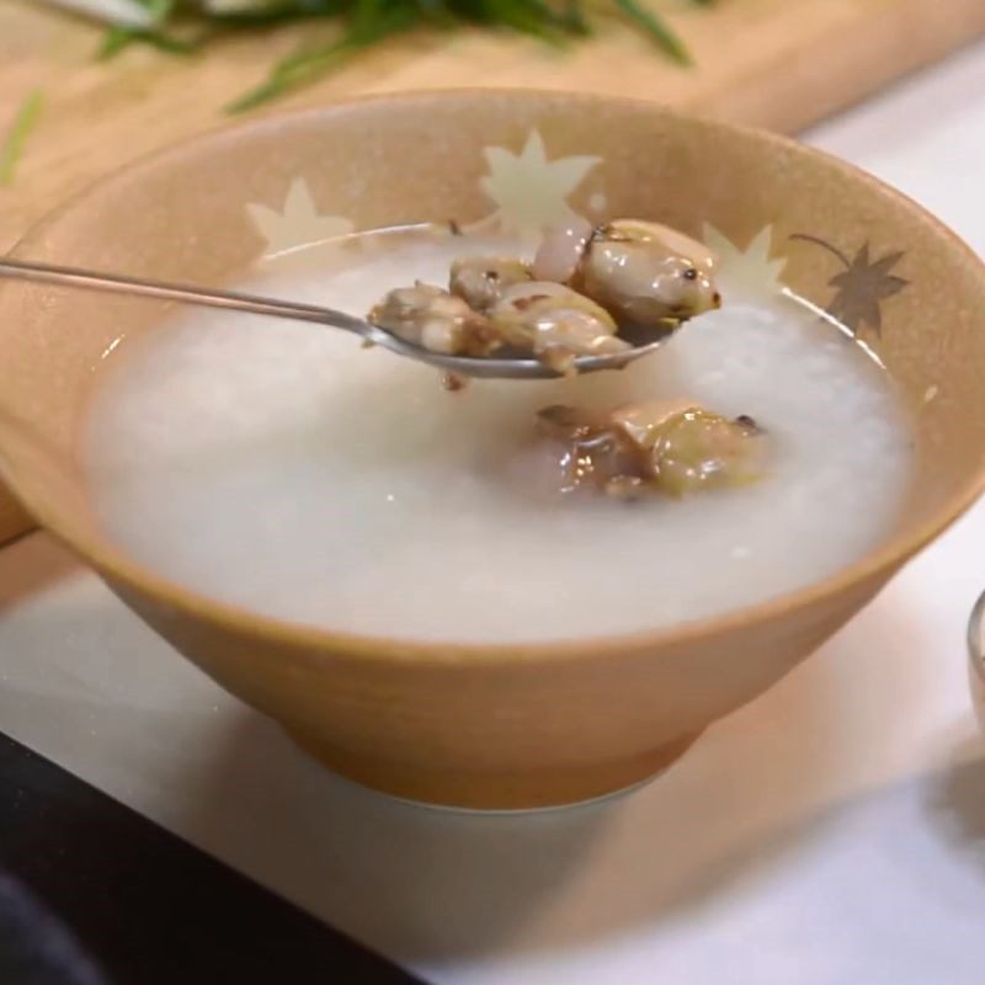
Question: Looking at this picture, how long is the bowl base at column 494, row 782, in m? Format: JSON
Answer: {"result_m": 0.064}

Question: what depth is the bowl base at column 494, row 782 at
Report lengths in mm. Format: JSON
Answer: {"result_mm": 382}

